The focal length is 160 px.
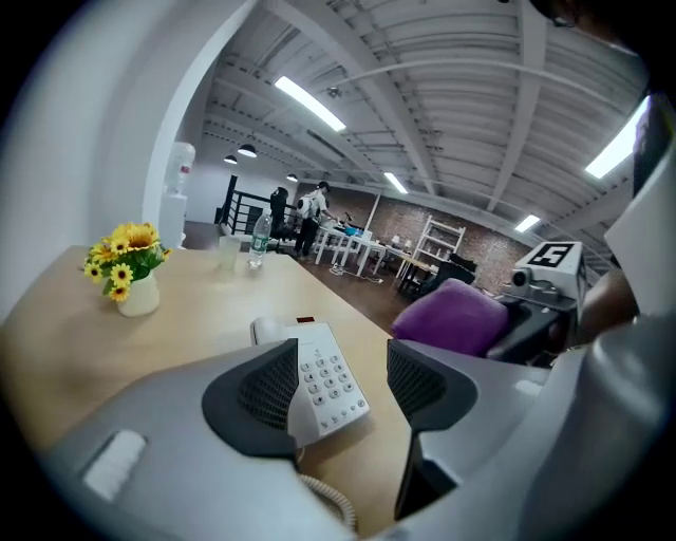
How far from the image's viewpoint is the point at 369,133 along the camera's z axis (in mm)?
2761

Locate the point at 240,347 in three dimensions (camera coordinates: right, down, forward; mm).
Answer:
(-197, 161, 267)

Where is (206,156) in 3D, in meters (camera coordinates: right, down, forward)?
(-4.194, -3.459, 3.541)

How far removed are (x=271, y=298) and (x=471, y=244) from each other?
5.091 metres

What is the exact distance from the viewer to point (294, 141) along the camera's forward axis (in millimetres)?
3824

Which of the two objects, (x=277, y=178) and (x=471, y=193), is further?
(x=277, y=178)

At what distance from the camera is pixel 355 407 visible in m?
0.208

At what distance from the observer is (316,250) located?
398.6 cm

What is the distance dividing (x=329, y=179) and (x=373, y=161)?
89.37 inches

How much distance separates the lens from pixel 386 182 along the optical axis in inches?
188.31

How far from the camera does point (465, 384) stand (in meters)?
0.037

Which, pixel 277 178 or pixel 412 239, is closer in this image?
pixel 412 239

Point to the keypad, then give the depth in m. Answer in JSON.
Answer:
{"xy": [329, 381], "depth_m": 0.233}

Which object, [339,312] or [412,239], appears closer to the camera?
[339,312]

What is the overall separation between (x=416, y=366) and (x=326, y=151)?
199.92 inches

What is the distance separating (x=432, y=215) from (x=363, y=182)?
2.680m

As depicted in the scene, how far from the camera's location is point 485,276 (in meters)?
3.444

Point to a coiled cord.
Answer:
(337, 497)

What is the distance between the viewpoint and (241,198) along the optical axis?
272.3 cm
